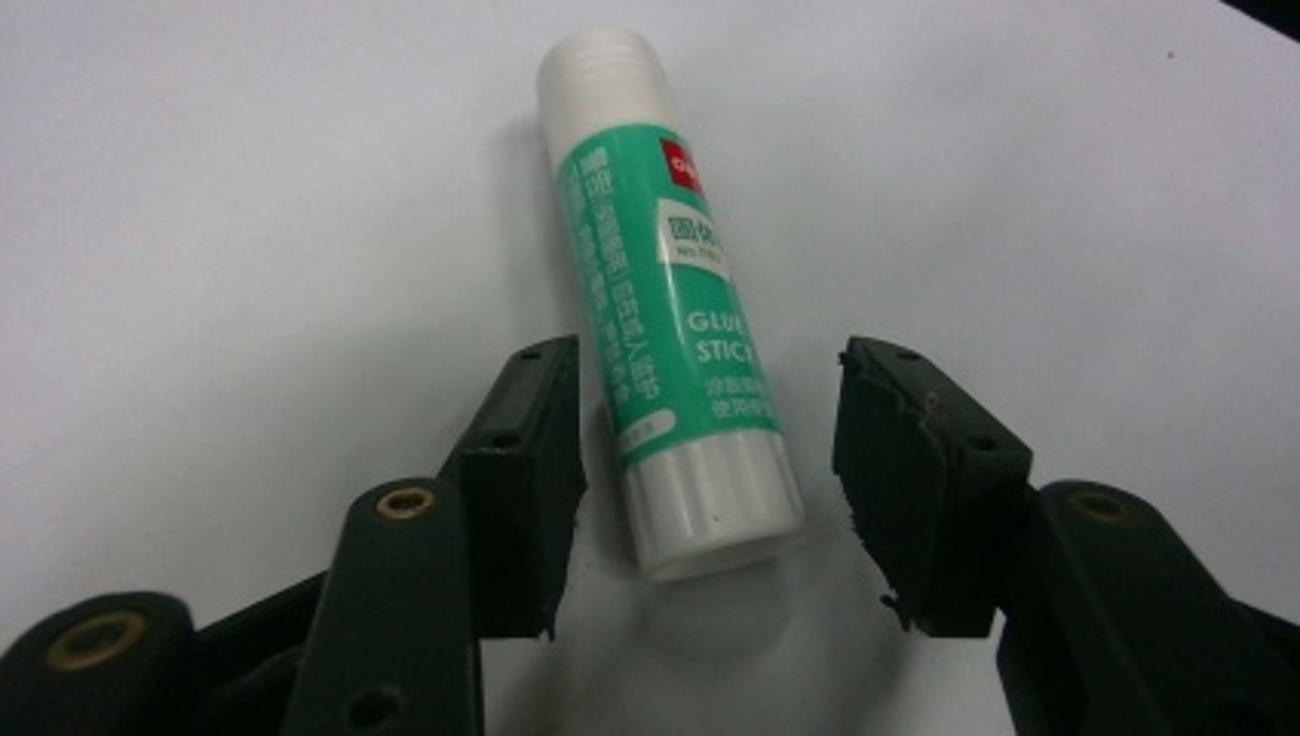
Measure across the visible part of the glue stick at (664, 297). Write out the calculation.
Actual span ≈ 2.2 cm
Edge pixels: (590, 315), (730, 283)
Span in pixels = √((730 - 590)² + (315 - 283)²) = 144 px
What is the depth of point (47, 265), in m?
0.11
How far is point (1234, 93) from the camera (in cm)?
18.6
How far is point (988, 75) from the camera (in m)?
0.17
